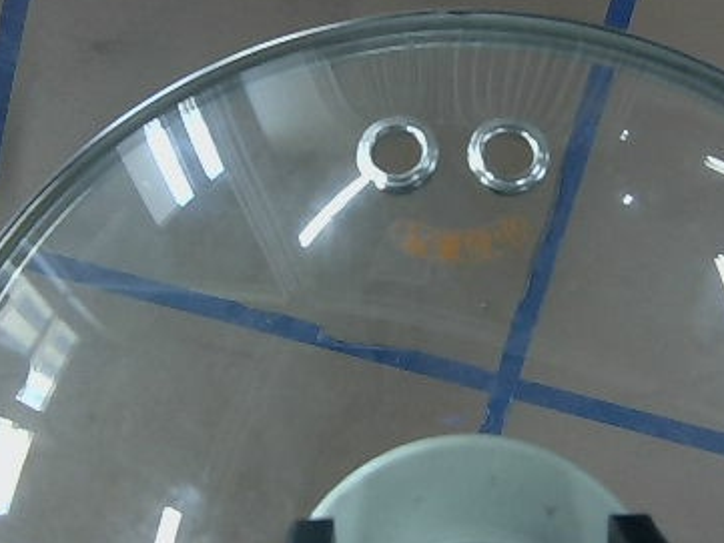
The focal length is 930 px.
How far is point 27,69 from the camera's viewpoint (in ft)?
1.251

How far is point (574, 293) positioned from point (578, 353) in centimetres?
3.3

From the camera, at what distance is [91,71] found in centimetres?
38.0

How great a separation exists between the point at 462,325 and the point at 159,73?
6.30 inches

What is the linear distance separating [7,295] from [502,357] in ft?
0.733

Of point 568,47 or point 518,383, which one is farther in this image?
point 518,383

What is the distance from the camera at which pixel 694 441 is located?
0.396m

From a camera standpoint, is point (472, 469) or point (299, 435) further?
point (299, 435)

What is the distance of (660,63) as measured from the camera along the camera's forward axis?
0.624 feet

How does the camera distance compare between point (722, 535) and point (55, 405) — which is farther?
point (722, 535)

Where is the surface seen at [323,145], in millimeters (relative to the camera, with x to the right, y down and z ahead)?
(-9, -31, 228)

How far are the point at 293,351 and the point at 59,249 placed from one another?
14.7 centimetres

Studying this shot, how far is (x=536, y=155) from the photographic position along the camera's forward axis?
0.835ft

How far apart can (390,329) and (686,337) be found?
0.118 metres

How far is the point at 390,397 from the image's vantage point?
1.263 ft

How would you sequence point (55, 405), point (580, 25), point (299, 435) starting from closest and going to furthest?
point (580, 25) → point (55, 405) → point (299, 435)

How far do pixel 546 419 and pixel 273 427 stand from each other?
0.125m

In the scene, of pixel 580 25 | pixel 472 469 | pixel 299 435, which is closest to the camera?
pixel 472 469

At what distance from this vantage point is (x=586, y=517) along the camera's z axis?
15.6cm

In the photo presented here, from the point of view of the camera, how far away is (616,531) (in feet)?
0.482

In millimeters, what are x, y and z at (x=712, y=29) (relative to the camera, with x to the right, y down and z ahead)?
(141, -98, 362)

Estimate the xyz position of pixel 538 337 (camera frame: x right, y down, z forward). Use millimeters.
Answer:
(71, 27, 374)

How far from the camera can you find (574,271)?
1.137 feet
